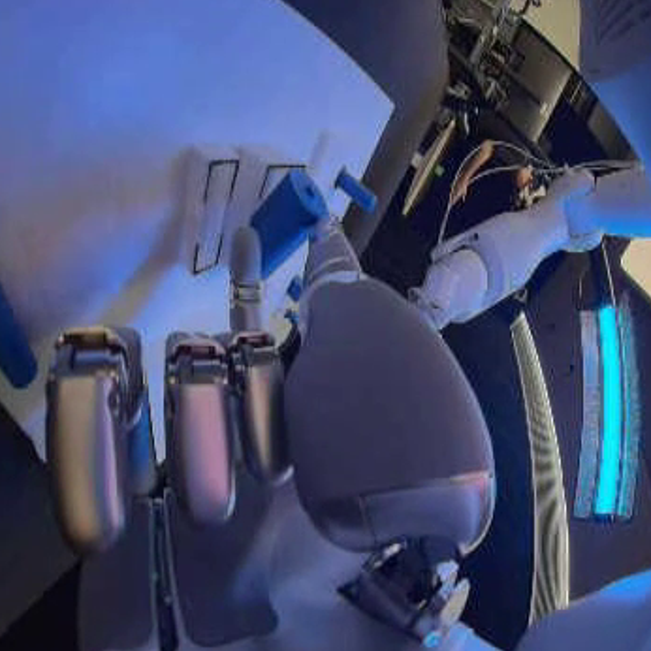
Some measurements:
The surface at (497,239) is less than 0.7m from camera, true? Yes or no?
yes
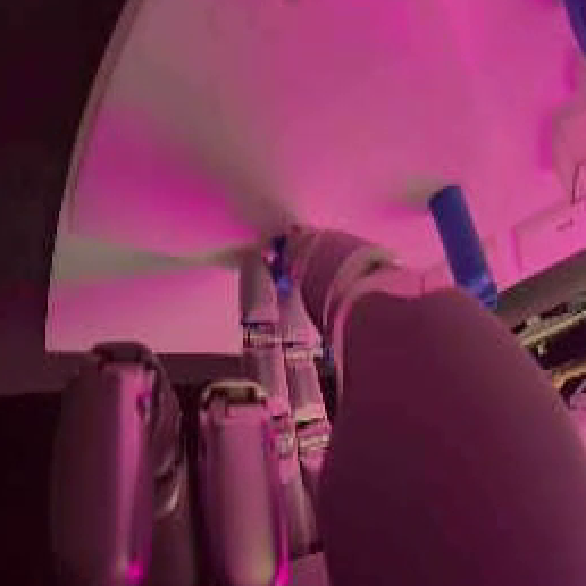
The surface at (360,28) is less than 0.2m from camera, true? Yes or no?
yes
